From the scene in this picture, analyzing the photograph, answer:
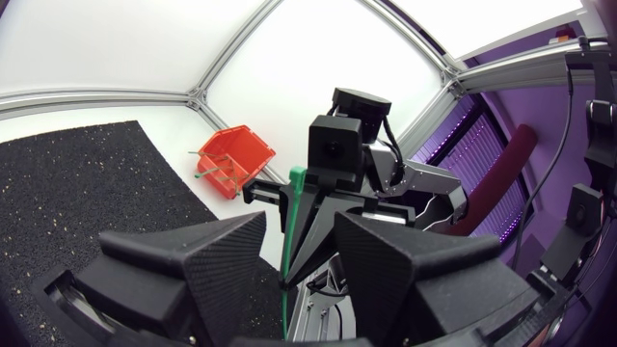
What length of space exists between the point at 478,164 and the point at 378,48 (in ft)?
8.601

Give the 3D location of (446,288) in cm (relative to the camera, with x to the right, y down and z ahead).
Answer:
(3.0, 2.7, 3.1)

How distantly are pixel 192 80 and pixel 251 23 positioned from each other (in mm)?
315

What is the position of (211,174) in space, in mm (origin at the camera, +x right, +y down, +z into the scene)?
(-211, 43, 496)

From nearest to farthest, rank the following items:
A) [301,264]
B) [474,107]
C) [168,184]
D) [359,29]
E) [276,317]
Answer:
[301,264] < [276,317] < [168,184] < [359,29] < [474,107]

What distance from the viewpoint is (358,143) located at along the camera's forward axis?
6.90 inches

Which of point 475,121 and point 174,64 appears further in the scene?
point 475,121

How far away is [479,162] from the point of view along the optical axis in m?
2.177

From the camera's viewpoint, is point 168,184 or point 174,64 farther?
point 174,64

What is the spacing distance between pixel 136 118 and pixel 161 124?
3.42 inches

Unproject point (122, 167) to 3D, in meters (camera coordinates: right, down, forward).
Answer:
(-0.351, 0.020, 0.331)

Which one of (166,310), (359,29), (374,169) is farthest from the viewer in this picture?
(359,29)

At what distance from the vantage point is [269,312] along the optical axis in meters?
0.336

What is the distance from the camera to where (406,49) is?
0.663 m

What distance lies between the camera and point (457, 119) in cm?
223.0

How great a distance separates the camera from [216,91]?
808 mm

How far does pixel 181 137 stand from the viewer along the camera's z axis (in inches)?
23.36

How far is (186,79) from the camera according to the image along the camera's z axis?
707 millimetres

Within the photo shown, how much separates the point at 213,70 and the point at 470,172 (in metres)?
3.020

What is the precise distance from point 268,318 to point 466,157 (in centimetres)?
290.6

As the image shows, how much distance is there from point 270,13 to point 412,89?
1.988ft

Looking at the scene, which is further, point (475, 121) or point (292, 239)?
point (475, 121)

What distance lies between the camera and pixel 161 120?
1.873ft
